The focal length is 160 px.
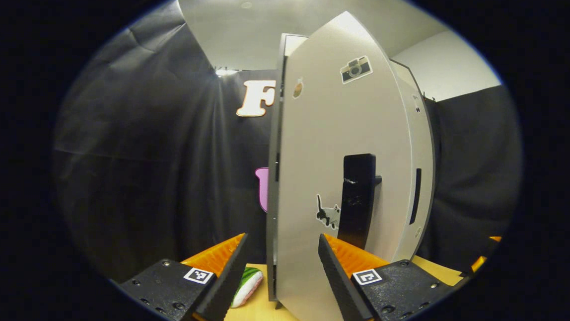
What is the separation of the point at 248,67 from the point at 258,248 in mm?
1420

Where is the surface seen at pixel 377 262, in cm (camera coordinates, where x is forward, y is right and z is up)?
(6.9, 6.0, -7.5)

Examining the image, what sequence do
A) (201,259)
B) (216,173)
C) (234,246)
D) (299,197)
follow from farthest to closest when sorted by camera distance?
(216,173) → (299,197) → (234,246) → (201,259)

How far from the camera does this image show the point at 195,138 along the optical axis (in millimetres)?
743

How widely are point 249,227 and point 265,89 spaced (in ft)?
3.159

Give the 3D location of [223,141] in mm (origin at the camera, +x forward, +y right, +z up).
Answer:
(859, -356, 123)

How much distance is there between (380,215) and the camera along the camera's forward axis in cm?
11.7

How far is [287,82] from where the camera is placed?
1.066 ft

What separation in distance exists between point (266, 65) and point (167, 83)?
0.796m

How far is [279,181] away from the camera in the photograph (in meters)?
0.322

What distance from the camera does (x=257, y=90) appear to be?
89.2 centimetres

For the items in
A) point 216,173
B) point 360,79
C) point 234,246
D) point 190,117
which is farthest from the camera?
point 216,173

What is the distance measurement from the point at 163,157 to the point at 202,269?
1.881 ft

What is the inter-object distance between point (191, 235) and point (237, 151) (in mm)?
585

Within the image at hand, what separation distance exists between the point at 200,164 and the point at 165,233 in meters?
0.464

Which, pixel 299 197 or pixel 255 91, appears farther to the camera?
pixel 255 91

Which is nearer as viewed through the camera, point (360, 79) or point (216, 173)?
point (360, 79)

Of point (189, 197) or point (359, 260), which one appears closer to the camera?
point (359, 260)

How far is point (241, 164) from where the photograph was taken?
862 mm

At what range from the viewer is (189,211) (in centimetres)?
64.9

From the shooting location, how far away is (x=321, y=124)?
8.31 inches

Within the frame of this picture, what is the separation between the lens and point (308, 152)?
9.20 inches

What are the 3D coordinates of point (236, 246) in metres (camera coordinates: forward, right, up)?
(0.103, -0.039, -0.077)
